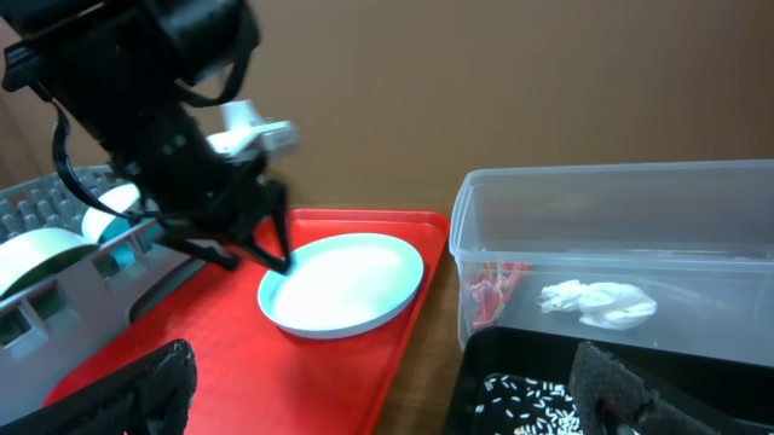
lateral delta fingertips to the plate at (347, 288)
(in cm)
4.2 centimeters left, approximately.

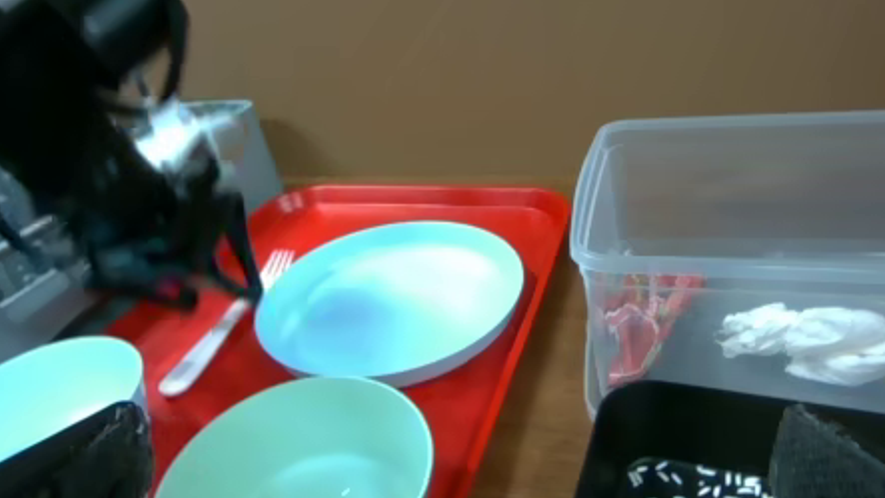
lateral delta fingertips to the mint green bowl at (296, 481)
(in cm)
8.2 centimeters left, approximately.

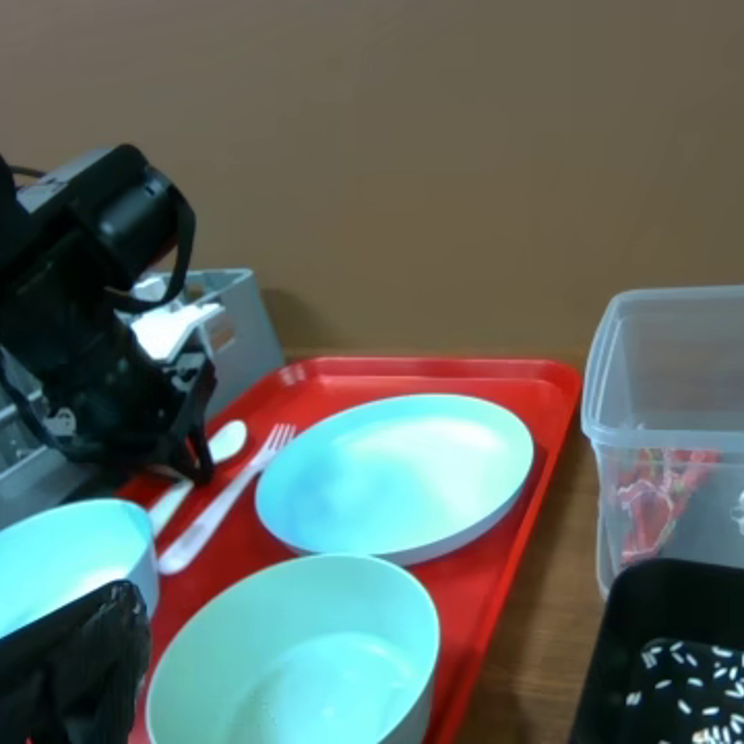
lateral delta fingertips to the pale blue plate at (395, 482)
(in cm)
5.2 centimeters left, approximately.

